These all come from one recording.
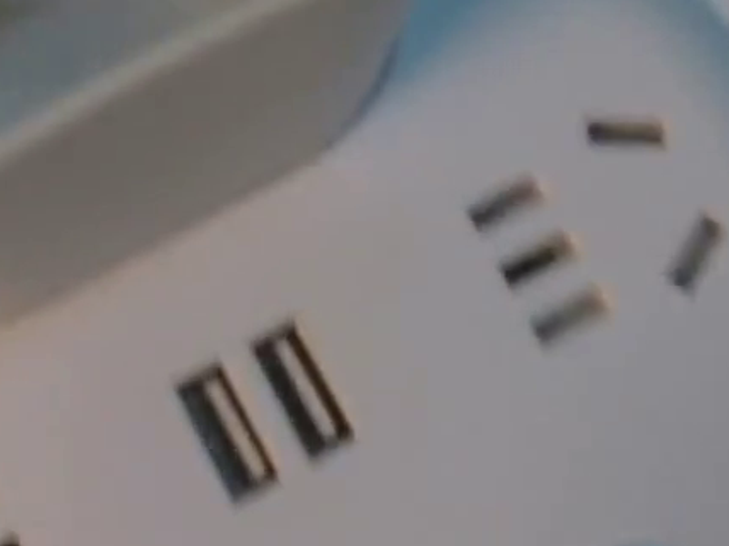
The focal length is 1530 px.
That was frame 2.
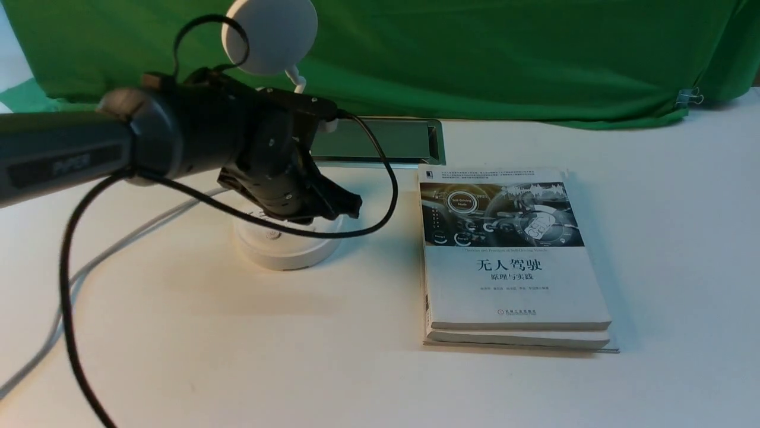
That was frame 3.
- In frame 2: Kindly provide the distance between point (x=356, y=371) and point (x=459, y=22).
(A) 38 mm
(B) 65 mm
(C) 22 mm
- (A) 38 mm
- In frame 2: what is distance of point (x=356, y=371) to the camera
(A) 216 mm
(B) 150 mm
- (B) 150 mm
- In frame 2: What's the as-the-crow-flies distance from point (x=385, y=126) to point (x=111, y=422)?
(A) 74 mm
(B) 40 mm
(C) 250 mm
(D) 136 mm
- (B) 40 mm
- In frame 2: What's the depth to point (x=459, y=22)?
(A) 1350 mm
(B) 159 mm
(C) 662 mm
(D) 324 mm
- (B) 159 mm
